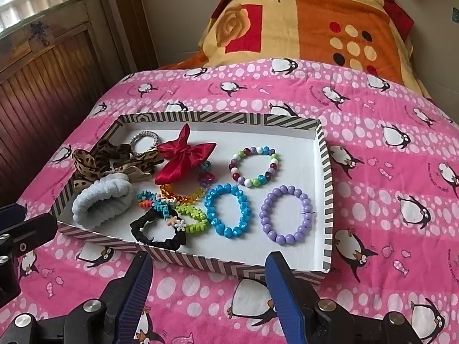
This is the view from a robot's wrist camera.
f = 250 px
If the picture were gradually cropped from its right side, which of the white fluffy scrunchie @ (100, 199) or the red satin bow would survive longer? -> the white fluffy scrunchie
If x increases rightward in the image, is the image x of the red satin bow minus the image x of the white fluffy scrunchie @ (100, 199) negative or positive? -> positive
